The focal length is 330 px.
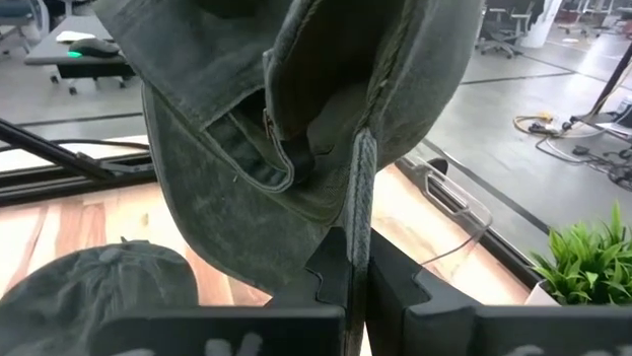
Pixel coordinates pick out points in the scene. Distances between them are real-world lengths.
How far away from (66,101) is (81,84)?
402 millimetres

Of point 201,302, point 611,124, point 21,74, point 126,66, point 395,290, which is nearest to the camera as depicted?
point 395,290

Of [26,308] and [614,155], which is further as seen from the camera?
[614,155]

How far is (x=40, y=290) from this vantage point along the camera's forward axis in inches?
11.37

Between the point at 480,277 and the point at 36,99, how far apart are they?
134.14 inches

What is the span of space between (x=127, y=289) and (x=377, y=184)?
42.7 cm

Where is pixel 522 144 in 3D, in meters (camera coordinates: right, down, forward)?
(1.701, -0.275, 2.669)

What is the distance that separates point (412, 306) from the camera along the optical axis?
0.058m

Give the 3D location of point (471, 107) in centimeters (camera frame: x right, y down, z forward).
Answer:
(155.1, -70.9, 326.5)

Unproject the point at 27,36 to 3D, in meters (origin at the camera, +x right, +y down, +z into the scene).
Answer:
(-2.863, -1.412, 3.301)

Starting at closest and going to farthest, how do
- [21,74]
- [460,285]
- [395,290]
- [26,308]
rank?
[395,290]
[26,308]
[460,285]
[21,74]

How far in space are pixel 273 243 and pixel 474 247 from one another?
42.2 cm

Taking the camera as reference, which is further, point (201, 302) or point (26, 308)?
point (201, 302)

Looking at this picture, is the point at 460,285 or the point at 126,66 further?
the point at 126,66

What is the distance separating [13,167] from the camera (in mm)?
535

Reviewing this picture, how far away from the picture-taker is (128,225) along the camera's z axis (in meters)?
0.469

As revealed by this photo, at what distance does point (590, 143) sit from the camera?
8.965 feet

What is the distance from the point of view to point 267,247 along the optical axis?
0.485 ft

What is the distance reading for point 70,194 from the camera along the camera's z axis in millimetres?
513

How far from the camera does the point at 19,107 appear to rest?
8.323 feet

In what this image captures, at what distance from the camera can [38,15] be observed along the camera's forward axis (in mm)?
2641

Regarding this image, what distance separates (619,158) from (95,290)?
11.298ft

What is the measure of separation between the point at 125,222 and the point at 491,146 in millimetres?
2724
